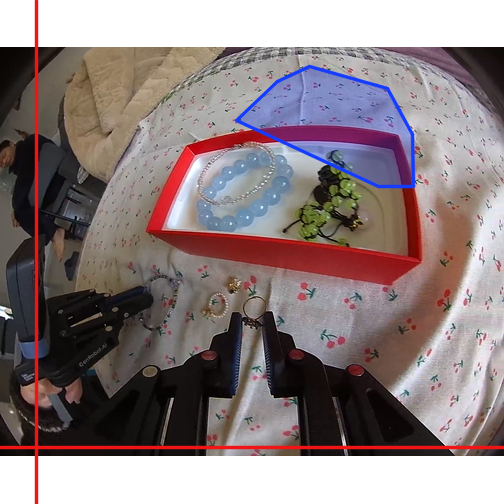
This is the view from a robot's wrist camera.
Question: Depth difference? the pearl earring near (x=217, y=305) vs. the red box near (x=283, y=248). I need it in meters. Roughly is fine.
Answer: 0.06 m

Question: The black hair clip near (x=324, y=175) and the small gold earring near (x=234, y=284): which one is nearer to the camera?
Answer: The black hair clip

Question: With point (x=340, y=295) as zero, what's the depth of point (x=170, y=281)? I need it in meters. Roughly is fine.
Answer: 0.05 m

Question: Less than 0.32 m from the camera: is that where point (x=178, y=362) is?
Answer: Yes

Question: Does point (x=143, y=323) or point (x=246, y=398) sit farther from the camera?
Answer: Point (x=143, y=323)

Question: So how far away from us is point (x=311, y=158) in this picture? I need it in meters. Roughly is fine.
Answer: 0.12 m

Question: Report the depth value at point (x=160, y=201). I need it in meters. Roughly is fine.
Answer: 0.14 m

